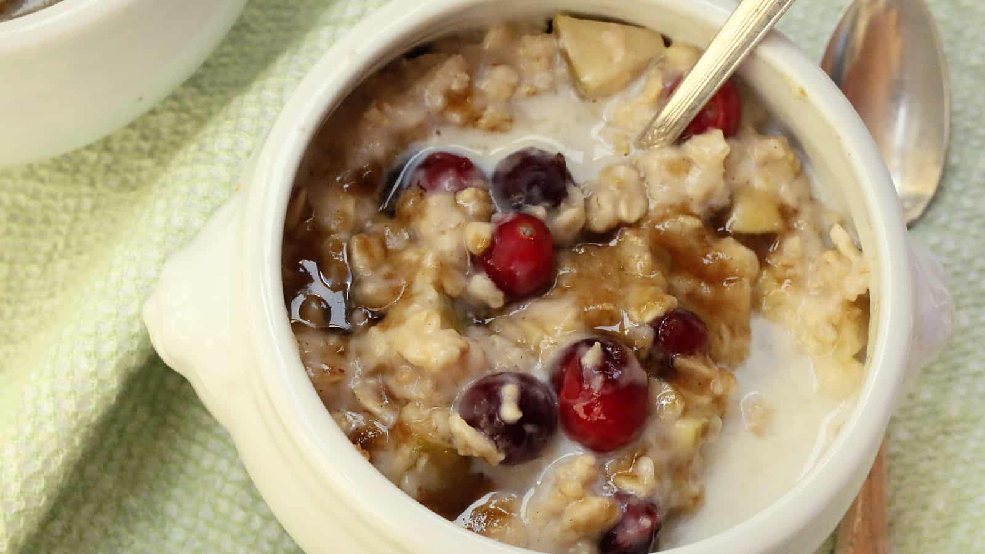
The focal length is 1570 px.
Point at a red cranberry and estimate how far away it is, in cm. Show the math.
Pixel: (601, 393)
Opposite edges: (586, 339), (615, 449)
Apparent size = sqrt((615 - 586)^2 + (449 - 339)^2) = 114 px
Actual size ≈ 1.6 cm
Depth = focal length * actual size / apparent size = 1570 * 1.6 / 114 = 22.0 cm
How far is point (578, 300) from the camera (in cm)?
23.3
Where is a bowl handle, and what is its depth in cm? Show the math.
Pixel: (204, 314)
Opposite edges: (216, 211), (216, 418)
Apparent size = 418 - 211 = 207 px
Actual size ≈ 3.1 cm
Depth = focal length * actual size / apparent size = 1570 * 3.1 / 207 = 23.5 cm
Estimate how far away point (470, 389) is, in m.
0.22
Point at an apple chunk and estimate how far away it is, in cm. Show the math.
Pixel: (606, 52)
Opposite edges: (561, 47), (659, 54)
Apparent size = sqrt((659 - 561)^2 + (54 - 47)^2) = 98 px
Actual size ≈ 1.5 cm
Depth = focal length * actual size / apparent size = 1570 * 1.5 / 98 = 24.0 cm
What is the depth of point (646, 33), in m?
0.24
